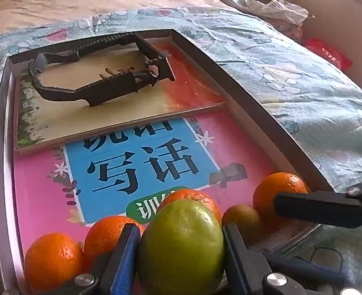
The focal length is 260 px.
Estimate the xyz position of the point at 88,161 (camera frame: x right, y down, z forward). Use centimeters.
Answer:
(-7.5, 1.1, 19.6)

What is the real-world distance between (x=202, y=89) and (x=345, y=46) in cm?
158.1

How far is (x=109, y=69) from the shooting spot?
0.280 metres

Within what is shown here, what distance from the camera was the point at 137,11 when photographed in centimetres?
44.4

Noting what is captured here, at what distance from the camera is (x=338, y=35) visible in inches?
52.05

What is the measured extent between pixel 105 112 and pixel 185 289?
178mm

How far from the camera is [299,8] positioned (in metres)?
1.262

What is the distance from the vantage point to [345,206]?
0.389 ft

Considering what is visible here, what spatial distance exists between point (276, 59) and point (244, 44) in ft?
0.206

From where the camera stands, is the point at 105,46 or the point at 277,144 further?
the point at 105,46

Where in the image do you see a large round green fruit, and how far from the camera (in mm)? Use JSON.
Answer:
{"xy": [181, 255], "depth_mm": 94}

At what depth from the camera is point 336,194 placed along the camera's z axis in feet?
0.420

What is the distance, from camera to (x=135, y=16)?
42.8 centimetres

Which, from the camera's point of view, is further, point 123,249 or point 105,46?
point 105,46

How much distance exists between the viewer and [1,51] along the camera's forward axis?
0.306m

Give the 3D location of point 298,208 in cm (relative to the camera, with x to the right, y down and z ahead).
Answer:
(7.1, 3.6, 14.0)

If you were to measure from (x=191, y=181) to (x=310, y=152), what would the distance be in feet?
0.489
